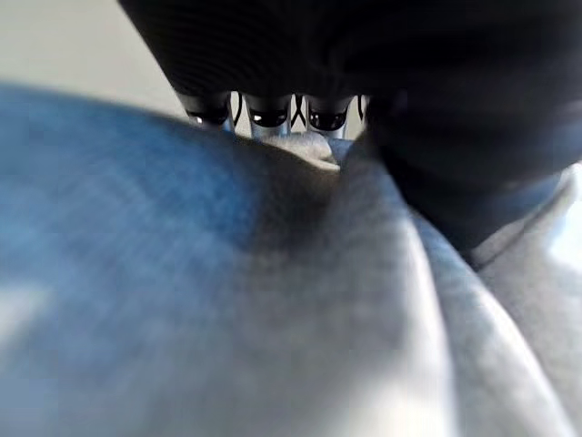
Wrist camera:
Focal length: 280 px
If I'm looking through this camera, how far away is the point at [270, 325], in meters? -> Somewhere near 0.064 meters.
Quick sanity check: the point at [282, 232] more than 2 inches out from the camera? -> Yes.
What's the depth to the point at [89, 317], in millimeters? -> That's 62 millimeters.
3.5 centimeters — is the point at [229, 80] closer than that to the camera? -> No.
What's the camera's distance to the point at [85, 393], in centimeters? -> Its depth is about 5.4 centimeters.
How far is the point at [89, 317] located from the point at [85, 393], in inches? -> Around 0.6 inches, point to point.
